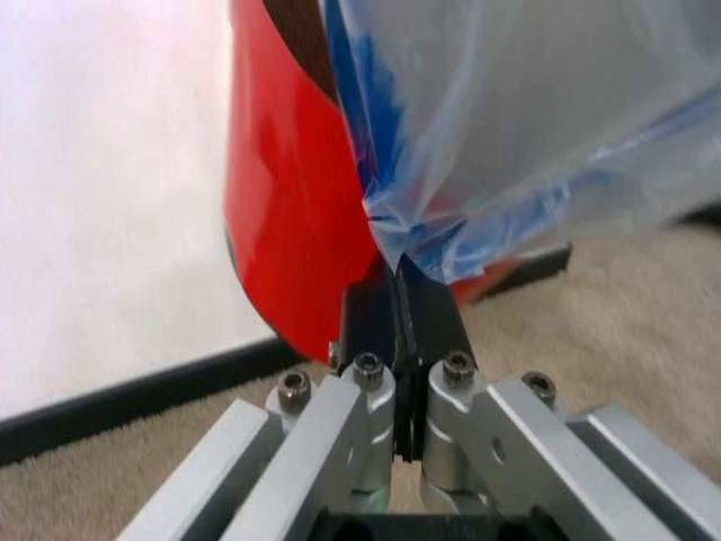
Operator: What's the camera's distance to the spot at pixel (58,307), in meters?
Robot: 0.389 meters
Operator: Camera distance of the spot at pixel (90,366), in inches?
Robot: 16.9 inches
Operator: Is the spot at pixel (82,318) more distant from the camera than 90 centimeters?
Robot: nope
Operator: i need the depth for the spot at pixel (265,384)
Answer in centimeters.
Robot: 52.1 centimeters
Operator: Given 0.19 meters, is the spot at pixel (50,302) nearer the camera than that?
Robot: nope
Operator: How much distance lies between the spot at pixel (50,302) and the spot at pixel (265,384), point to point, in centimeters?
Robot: 25.7 centimeters
